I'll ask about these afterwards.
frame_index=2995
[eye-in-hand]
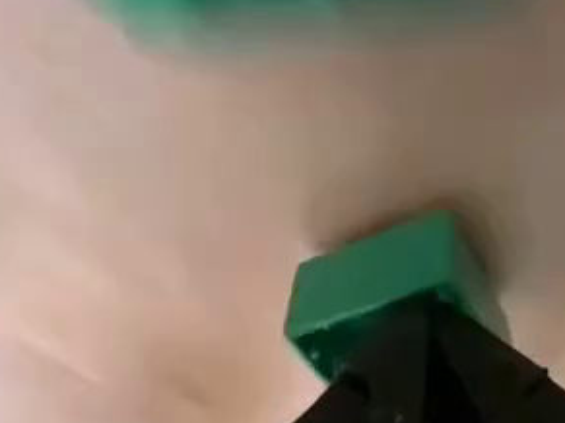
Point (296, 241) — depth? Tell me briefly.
Close to 10.9 cm.
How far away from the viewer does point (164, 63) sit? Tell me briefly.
The depth is 9.5 cm.
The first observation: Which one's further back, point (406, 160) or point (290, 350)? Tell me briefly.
The farther one is point (290, 350).
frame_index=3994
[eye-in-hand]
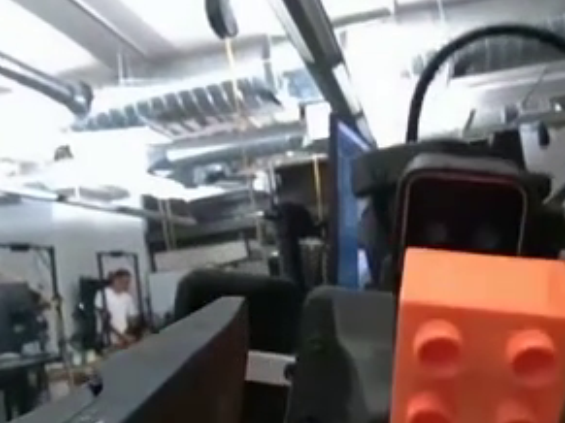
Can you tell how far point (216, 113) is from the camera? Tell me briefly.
Roughly 488.1 cm from the viewpoint.
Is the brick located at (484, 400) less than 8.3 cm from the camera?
no
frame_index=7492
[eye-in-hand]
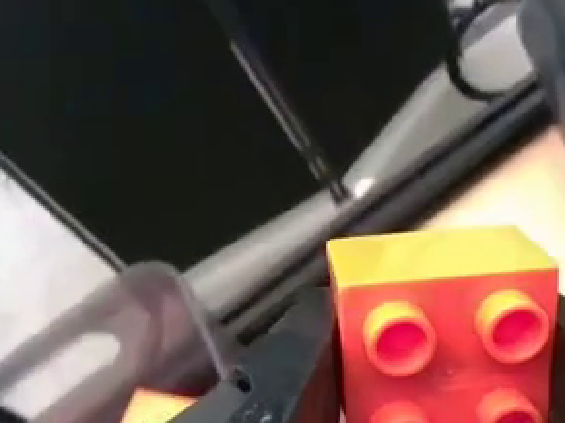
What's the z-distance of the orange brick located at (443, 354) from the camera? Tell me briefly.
Roughly 9.1 cm from the viewpoint.
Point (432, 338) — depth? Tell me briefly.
I'd estimate 8.6 cm.
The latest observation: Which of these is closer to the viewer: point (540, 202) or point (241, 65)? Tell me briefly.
It looks like point (540, 202) is nearer.
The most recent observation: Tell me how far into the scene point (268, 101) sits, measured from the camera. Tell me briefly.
Somewhere near 139.2 cm.
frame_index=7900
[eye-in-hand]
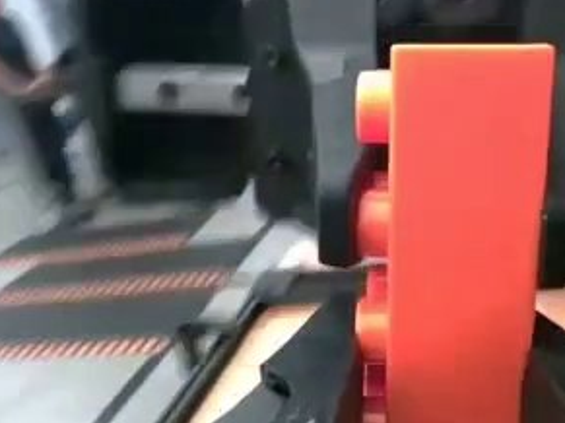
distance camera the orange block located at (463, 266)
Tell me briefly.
Approximately 7.9 cm.
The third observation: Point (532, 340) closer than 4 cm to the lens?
no
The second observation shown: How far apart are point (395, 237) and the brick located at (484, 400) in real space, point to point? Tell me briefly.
approx 13.4 cm
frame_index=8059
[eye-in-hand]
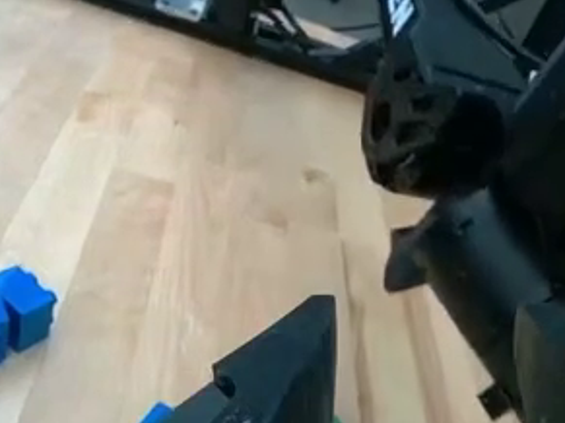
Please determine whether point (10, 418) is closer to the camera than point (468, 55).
no
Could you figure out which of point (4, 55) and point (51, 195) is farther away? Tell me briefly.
My answer is point (4, 55).
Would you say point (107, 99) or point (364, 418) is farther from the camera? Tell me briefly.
Point (107, 99) sits farther back.
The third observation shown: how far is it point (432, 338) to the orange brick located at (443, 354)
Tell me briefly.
Just about 0.6 cm.
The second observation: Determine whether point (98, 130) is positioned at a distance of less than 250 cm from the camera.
no
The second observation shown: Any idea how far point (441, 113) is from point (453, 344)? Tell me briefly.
About 503.6 cm apart.
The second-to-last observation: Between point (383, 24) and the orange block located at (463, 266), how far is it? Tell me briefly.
About 8.0 cm, straight-line.
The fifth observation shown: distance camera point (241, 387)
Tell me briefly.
Estimated at 7.2 cm.
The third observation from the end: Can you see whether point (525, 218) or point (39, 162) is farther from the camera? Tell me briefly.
My answer is point (39, 162).
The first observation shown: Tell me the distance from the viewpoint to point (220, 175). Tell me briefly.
Point (220, 175) sits about 10.4 cm away.
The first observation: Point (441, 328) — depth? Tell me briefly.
The camera is 8.9 cm from point (441, 328).
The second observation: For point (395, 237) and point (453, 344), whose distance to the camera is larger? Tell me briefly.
Point (395, 237), I'd say.
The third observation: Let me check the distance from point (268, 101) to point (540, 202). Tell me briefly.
approx 115.3 cm
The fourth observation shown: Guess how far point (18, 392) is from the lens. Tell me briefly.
Close to 239.2 cm.
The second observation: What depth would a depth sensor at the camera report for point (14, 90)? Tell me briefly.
It's about 458.6 cm away.
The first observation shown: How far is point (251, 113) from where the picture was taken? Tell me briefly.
I'd say 9.6 cm.
